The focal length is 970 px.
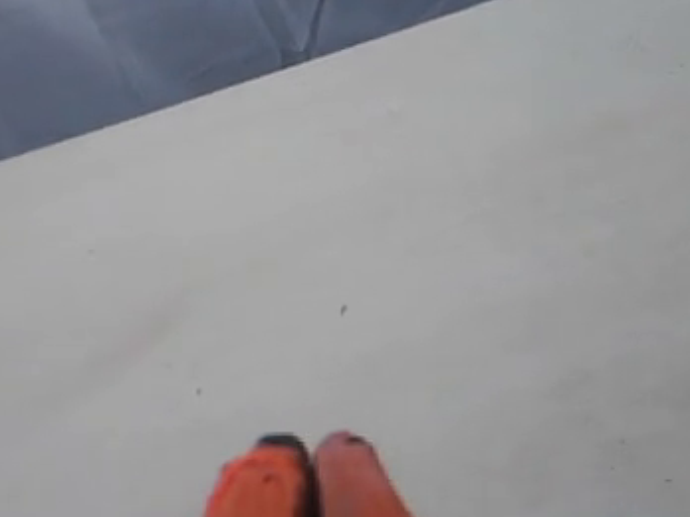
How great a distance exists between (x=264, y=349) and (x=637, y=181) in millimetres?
214

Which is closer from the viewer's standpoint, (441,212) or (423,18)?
(441,212)

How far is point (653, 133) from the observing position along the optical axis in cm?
54.4

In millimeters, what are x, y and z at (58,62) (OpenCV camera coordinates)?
(-225, -154, 758)

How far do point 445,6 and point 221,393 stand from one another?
47.5 centimetres

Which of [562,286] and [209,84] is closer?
[562,286]

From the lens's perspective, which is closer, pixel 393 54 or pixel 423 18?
pixel 393 54

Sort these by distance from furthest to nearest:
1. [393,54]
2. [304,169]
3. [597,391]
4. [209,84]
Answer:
[209,84] → [393,54] → [304,169] → [597,391]

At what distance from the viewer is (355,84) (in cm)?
63.3

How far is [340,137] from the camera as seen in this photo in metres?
0.59

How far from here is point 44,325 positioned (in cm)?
52.2

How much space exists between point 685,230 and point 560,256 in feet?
0.20

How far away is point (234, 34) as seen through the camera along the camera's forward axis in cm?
79.3

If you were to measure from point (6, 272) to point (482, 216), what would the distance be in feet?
0.90

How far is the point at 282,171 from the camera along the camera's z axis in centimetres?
58.2

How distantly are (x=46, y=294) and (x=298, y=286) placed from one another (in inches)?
5.74

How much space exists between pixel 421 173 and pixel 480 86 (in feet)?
0.28

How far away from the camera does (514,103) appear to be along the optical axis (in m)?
0.59

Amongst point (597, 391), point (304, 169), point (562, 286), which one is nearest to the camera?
point (597, 391)

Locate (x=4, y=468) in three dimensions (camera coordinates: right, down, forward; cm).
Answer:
(-16.0, 9.9, 45.7)

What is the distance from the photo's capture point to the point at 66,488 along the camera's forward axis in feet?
1.45

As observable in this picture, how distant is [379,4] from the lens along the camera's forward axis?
0.81 m

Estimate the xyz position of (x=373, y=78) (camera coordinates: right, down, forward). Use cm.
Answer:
(1.9, -11.7, 63.3)
